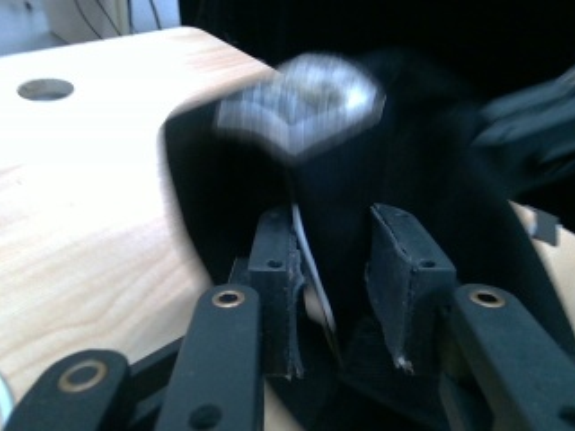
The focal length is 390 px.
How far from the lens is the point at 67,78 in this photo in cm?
41.0

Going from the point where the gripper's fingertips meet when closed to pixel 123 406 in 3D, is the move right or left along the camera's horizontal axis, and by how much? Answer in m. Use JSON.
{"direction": "left", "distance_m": 0.036}

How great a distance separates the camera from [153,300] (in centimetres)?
24.0

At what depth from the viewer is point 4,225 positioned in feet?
0.86

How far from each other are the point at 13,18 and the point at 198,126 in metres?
2.16

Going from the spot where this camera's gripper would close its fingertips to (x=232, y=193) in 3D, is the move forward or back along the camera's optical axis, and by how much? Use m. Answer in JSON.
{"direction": "forward", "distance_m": 0.023}

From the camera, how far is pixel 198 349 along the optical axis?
6.0cm

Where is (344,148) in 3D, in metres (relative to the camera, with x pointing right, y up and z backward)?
(0.016, 0.019, -0.107)

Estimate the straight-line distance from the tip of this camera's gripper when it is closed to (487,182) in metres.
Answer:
0.06

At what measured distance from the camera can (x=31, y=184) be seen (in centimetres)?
29.3

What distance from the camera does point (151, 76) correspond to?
441 millimetres

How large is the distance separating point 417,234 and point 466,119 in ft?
0.11

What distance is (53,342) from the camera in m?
0.21

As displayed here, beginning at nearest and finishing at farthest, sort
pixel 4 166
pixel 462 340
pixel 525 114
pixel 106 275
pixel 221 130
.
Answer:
pixel 462 340 → pixel 525 114 → pixel 221 130 → pixel 106 275 → pixel 4 166

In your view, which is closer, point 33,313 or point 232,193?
point 232,193

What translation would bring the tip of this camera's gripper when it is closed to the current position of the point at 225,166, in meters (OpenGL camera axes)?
(-0.031, 0.024, -0.014)

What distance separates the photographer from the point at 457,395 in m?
0.07

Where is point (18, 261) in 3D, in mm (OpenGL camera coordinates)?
(-168, -29, -245)

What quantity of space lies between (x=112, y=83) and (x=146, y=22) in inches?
49.38

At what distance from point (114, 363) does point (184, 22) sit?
4.332 feet

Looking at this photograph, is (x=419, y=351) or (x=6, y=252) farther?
(x=6, y=252)

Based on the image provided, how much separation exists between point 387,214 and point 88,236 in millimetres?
228

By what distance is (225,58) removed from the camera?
0.51 m

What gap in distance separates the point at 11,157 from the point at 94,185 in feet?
0.24

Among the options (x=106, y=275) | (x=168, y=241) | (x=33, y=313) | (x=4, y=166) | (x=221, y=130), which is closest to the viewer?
(x=221, y=130)

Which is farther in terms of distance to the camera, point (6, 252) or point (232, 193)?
point (6, 252)

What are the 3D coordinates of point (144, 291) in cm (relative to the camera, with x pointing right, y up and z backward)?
(-8.9, -4.8, -24.4)
